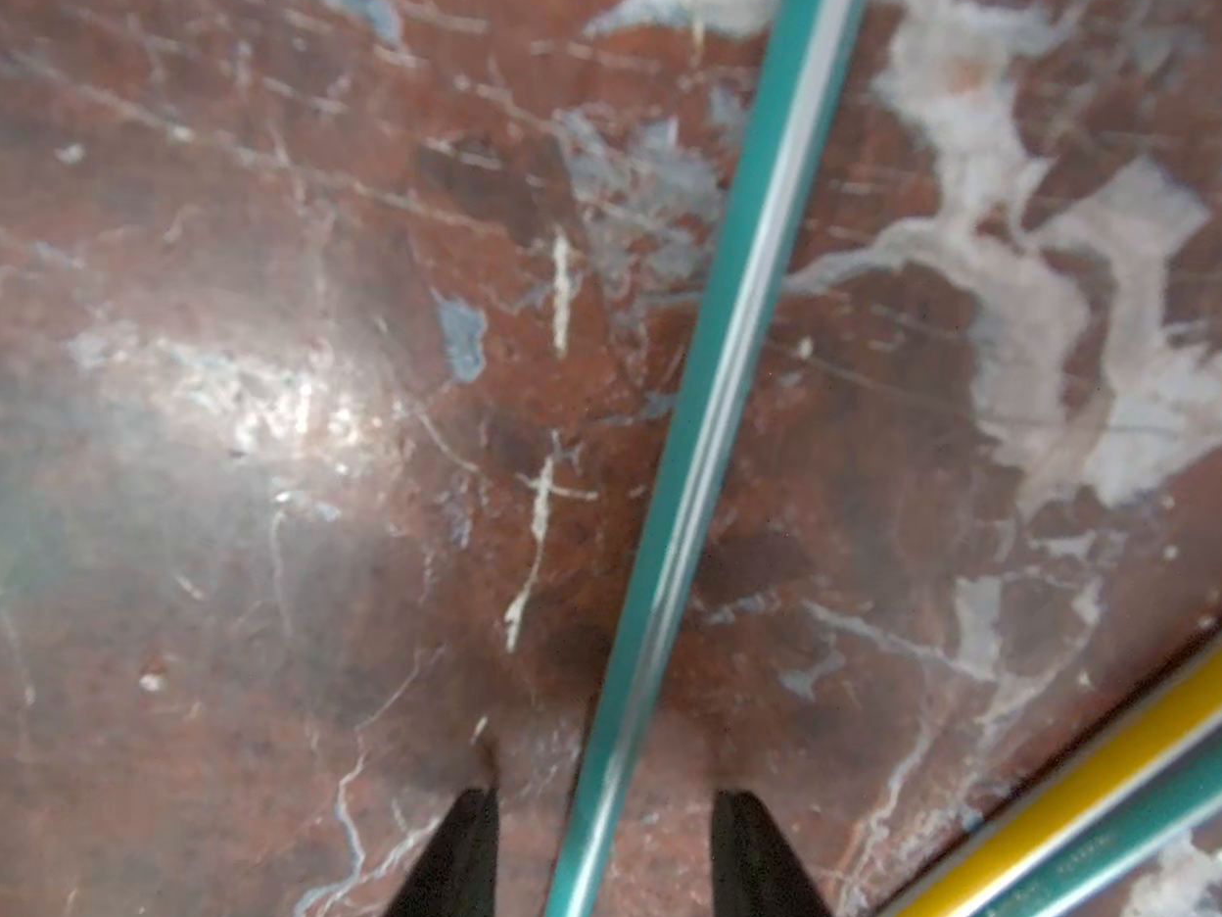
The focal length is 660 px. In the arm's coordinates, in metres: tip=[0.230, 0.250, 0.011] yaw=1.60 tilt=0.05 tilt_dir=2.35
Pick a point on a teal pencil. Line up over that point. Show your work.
Teal pencil: pixel (710, 379)
Going straight down, the gripper lands at: (607, 798)
Offset right in the image ~ 0.011 m
Offset up in the image ~ 0.062 m
Image right, in the arm's axes = (cos(yaw), sin(yaw)) = (cos(1.60), sin(1.60)) = (-0.029, 1.000)
Image up, in the arm's axes = (-sin(yaw), cos(yaw)) = (-1.000, -0.029)
Move = offset right * image right + offset up * image up = 0.011 * (-0.029, 1.000) + 0.062 * (-1.000, -0.029) = (-0.062, 0.009) m
New position = tip + move = (0.230, 0.250) + (-0.062, 0.009) = (0.168, 0.259) m
Distance to move = sqrt((-0.062)**2 + 0.009**2) = 0.063 m
Lined up already (within 0.02 m)? 0.063 >= 0.02, so no
